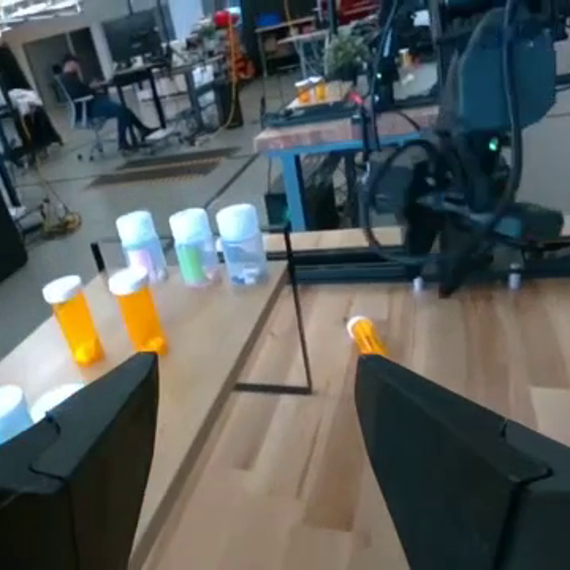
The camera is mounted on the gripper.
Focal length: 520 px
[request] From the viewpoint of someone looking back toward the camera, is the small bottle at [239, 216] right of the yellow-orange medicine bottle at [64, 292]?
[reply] no
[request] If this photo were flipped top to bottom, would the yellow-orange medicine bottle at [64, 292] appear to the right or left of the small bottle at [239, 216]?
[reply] left
